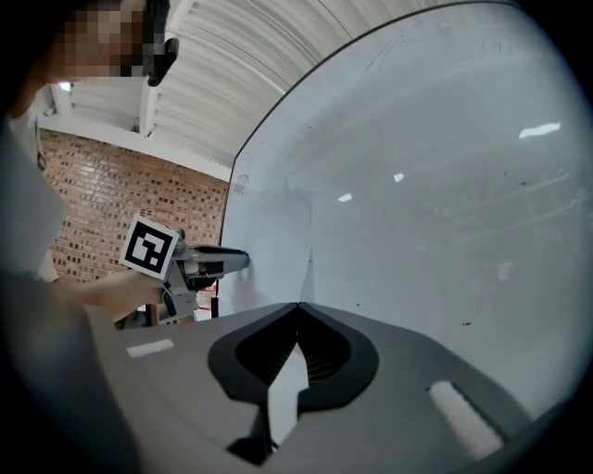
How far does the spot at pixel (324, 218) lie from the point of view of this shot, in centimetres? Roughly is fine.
about 15 cm

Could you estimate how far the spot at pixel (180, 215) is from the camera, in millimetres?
about 1238 mm

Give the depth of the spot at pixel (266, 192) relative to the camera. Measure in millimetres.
about 248 mm

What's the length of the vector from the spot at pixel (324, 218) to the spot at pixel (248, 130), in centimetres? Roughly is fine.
about 169 cm

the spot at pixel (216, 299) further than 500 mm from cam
no

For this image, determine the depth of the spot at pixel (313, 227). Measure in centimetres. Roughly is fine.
about 16 cm

